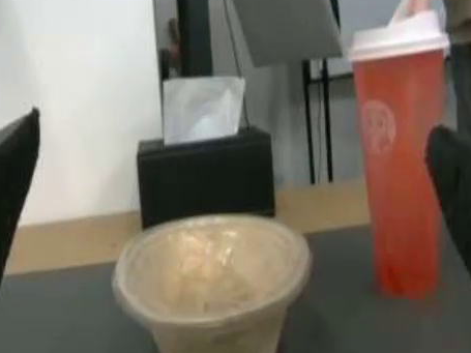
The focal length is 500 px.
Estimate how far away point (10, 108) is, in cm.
86.7
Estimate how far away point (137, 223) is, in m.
0.804
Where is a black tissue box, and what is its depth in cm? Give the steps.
Pixel: (215, 176)
Opposite edges: (139, 182), (272, 170)
Apparent size = √((272 − 139)² + (182 − 170)²) = 134 px
True size ≈ 19.3 cm
Depth = focal length × true size ÷ apparent size = 500 × 19.3 ÷ 134 = 72.0 cm
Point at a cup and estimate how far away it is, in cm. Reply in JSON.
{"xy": [399, 60], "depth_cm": 42.3}
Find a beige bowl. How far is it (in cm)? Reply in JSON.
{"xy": [212, 283], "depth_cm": 45.7}
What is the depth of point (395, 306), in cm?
44.9
